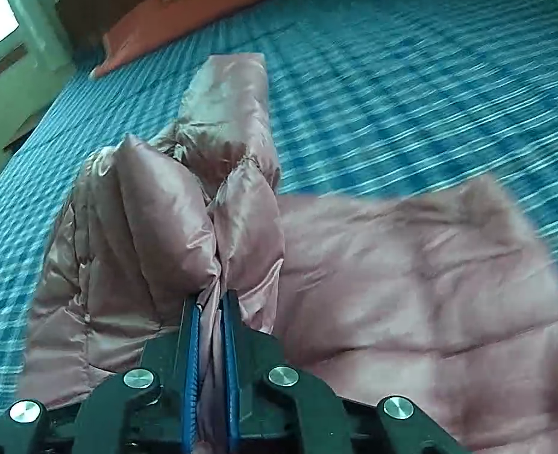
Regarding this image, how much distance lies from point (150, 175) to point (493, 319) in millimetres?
195

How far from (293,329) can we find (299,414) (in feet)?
0.463

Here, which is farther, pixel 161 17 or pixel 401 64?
pixel 161 17

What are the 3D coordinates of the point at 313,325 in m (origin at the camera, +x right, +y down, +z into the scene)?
(0.020, 0.055, 0.204)

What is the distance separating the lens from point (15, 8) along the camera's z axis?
1212mm

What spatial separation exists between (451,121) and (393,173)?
103 mm

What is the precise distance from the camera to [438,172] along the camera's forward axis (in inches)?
12.46

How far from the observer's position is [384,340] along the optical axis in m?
0.194

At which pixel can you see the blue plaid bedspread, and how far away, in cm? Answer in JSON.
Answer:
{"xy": [478, 81], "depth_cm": 38.6}

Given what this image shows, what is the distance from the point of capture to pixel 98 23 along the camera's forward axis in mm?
1459

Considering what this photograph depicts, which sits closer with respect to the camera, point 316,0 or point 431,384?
point 431,384

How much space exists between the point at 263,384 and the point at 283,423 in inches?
0.42

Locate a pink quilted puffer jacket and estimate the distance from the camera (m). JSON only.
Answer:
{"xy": [418, 280], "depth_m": 0.220}

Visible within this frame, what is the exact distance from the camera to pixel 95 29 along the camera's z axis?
147.8cm

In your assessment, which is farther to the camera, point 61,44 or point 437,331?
point 61,44

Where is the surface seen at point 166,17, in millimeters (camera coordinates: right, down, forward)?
(-397, -791, 1195)

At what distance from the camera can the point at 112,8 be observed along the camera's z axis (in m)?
1.428

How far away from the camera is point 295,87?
1.775 ft

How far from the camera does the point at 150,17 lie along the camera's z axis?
1.229 m
